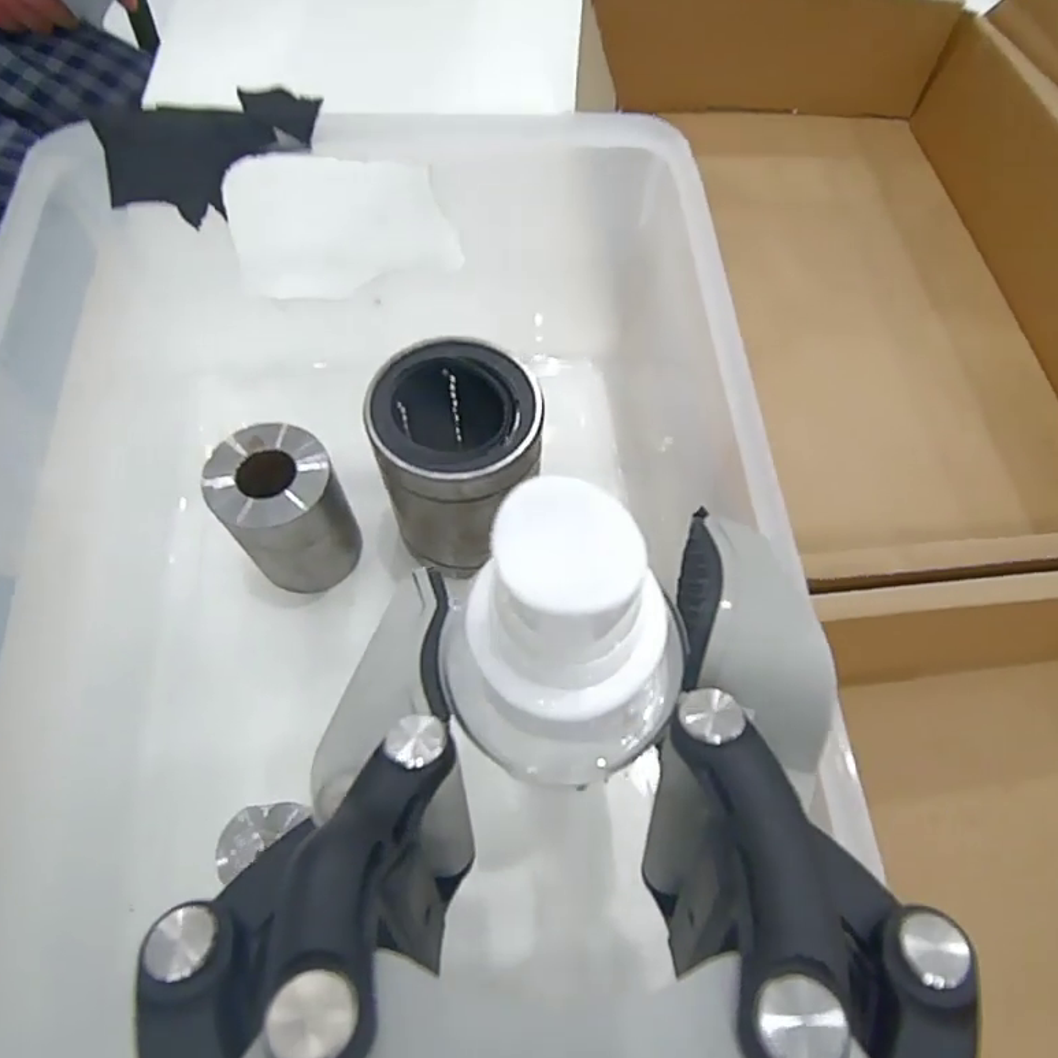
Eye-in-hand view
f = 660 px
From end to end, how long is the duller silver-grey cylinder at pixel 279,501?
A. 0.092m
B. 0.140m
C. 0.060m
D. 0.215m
C. 0.060m
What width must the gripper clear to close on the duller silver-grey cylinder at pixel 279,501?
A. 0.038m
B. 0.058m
A. 0.038m
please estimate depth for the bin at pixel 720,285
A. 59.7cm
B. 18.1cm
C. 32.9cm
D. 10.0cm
B. 18.1cm
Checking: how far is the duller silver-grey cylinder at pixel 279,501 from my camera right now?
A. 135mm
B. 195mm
B. 195mm
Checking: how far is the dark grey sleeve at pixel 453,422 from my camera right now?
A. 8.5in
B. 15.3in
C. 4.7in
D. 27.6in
A. 8.5in
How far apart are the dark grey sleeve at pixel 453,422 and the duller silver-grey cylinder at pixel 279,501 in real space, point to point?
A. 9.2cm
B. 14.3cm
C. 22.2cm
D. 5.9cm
D. 5.9cm
